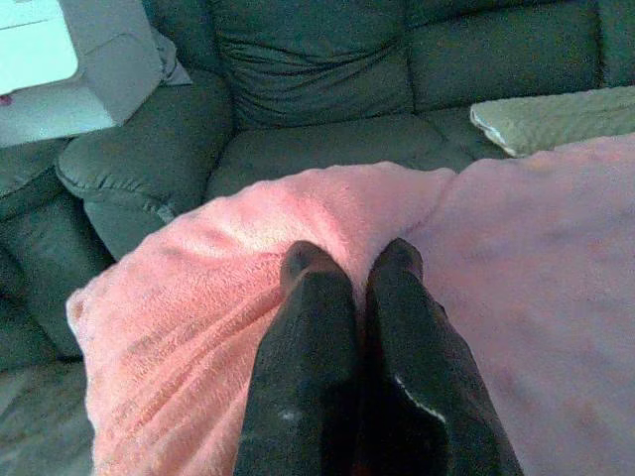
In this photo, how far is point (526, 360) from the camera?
0.101 m

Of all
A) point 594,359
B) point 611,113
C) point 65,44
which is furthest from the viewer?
point 611,113

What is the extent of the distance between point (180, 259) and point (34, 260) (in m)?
0.849

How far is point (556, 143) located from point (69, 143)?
86.4cm

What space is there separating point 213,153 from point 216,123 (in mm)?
113

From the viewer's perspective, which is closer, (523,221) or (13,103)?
(523,221)

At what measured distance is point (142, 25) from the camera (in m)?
0.872

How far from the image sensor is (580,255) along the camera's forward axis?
0.130 meters

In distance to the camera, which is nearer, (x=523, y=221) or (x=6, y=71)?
(x=523, y=221)

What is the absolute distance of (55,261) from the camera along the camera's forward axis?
0.807m

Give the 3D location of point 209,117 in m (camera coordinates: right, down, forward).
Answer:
(-0.259, -0.281, 0.920)

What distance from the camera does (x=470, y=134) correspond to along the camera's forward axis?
89.5 cm

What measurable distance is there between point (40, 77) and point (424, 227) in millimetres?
714

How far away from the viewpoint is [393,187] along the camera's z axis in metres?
0.117

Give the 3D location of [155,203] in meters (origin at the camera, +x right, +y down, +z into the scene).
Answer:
(-0.283, -0.061, 0.678)

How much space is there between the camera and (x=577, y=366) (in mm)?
102

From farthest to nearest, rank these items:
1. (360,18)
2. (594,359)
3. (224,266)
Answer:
1. (360,18)
2. (224,266)
3. (594,359)

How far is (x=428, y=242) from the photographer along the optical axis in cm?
12.0

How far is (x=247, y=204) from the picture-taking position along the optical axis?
5.32 inches

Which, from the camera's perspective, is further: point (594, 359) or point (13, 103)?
point (13, 103)

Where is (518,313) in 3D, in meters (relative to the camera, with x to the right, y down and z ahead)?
(0.055, 0.021, 0.112)

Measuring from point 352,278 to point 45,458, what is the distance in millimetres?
1106

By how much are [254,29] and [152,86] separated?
0.980ft
